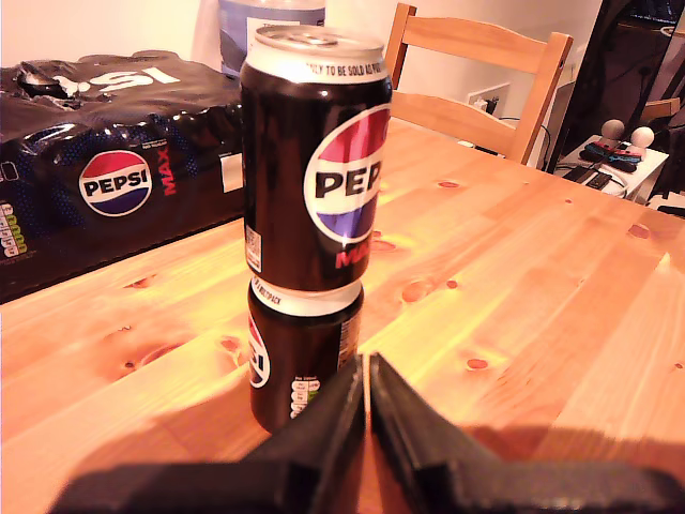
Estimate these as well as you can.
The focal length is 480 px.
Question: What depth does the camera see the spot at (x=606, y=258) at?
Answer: around 0.522 m

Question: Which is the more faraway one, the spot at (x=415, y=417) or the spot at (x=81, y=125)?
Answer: the spot at (x=81, y=125)

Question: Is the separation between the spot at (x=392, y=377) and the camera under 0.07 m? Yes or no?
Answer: no

